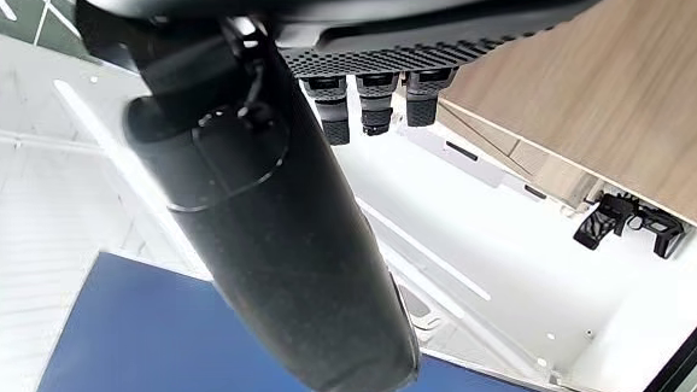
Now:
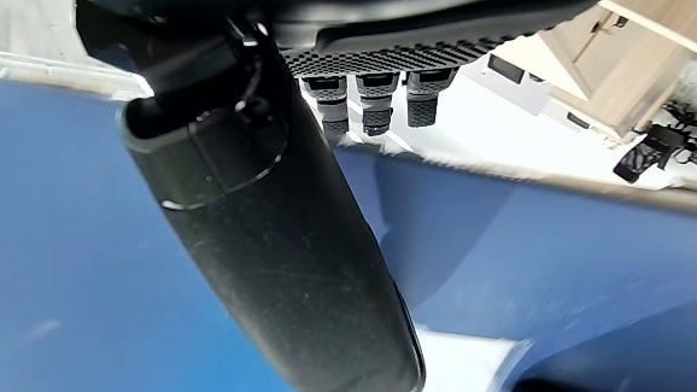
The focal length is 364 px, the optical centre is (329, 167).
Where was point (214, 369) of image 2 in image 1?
out of view
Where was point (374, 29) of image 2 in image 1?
on the gripper
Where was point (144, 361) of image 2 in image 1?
out of view
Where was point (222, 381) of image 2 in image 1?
out of view
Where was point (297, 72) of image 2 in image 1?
on the gripper
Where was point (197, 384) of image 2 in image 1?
out of view
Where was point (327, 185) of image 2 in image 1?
on the gripper
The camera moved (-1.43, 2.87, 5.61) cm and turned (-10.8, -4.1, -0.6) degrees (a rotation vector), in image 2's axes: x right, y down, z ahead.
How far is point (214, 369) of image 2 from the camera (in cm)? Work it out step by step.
Same point in image 1: out of view, so can't triangulate
Estimated depth ≈ 13.7 cm
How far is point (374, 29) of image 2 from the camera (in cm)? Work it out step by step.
Same point in image 1: it moves with the camera, so can't triangulate
Estimated depth ≈ 5.9 cm
